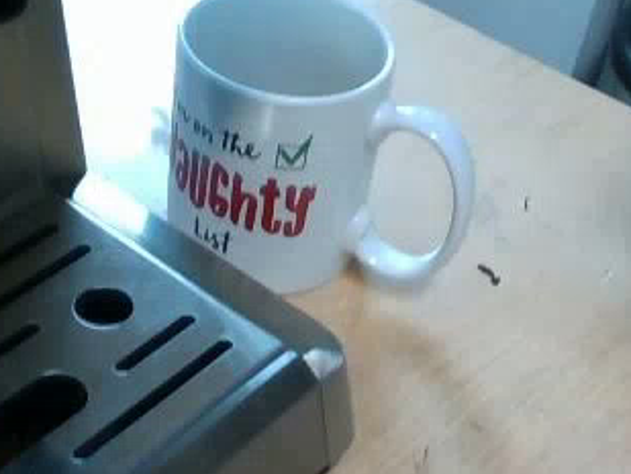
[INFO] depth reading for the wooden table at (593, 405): 46.6 cm
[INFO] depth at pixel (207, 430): 35.6 cm
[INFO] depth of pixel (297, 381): 37.8 cm
